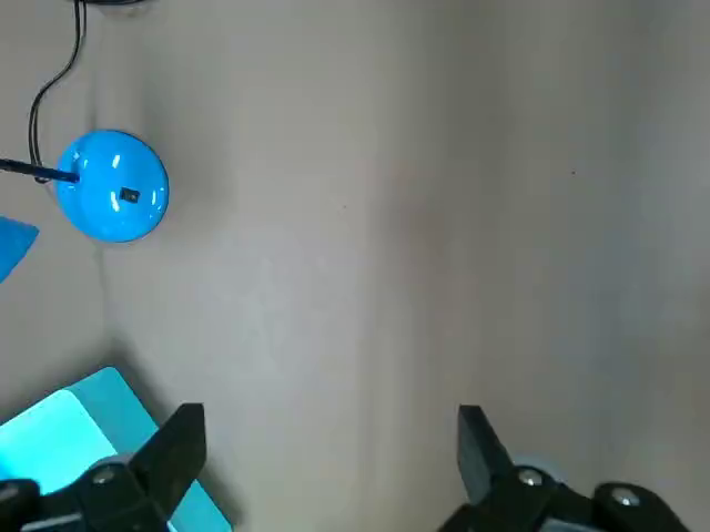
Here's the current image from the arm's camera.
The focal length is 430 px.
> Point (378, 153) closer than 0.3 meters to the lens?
no
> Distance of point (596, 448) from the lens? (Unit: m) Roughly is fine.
It's roughly 0.62 meters from the lens.
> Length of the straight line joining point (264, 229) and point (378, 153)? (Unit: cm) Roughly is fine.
~18 centimeters
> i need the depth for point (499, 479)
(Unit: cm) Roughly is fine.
Estimated at 10 centimeters.
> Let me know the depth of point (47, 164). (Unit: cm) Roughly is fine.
Point (47, 164) sits about 55 centimeters away.
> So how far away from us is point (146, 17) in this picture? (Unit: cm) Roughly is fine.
Roughly 52 centimeters from the viewpoint.
